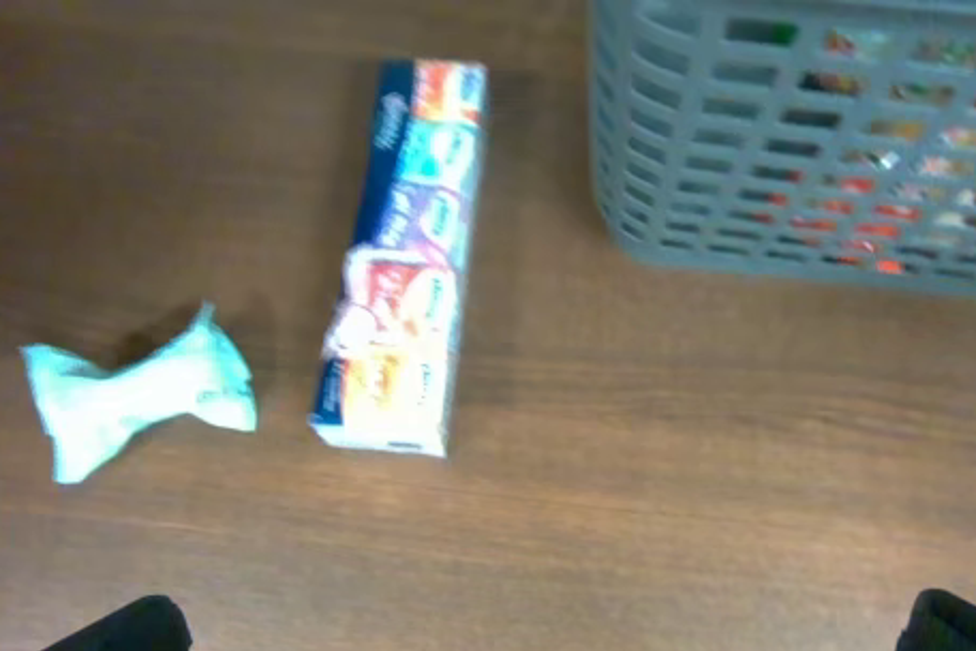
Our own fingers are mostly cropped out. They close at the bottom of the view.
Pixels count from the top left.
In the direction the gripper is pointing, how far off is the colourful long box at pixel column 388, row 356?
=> 0.297 metres
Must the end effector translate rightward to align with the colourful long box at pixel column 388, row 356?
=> No
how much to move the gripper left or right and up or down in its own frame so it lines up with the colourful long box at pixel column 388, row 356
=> 0.101 metres left, then 0.088 metres down
